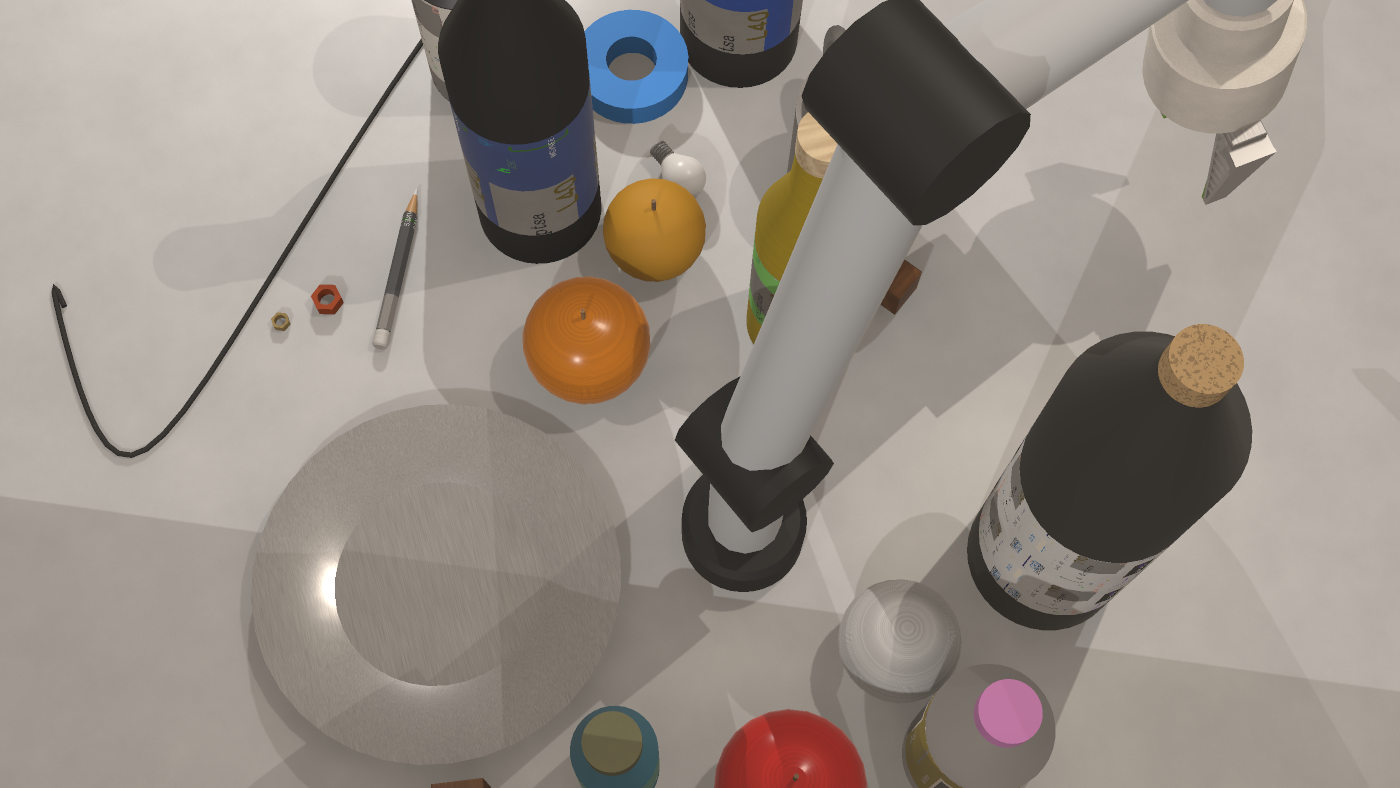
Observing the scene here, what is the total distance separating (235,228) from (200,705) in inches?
11.51

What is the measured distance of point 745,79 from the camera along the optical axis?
1.042 meters

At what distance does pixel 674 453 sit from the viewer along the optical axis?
0.967 m

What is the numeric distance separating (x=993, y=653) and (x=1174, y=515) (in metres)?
0.237

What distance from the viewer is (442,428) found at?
0.957 m

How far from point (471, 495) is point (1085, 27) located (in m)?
0.490

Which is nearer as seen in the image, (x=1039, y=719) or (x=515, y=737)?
(x=1039, y=719)

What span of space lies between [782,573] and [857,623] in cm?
6.4

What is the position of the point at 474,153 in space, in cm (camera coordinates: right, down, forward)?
(-12.3, -13.1, 89.5)

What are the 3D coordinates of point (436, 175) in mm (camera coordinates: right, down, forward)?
(-164, -136, 1027)

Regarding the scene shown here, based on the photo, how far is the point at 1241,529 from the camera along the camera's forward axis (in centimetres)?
95.5

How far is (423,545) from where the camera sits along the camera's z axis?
3.088 ft

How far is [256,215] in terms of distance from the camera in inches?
40.00

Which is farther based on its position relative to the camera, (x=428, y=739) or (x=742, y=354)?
(x=742, y=354)

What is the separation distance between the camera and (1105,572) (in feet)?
2.643

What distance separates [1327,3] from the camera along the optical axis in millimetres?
1079

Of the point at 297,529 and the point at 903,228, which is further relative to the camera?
the point at 297,529
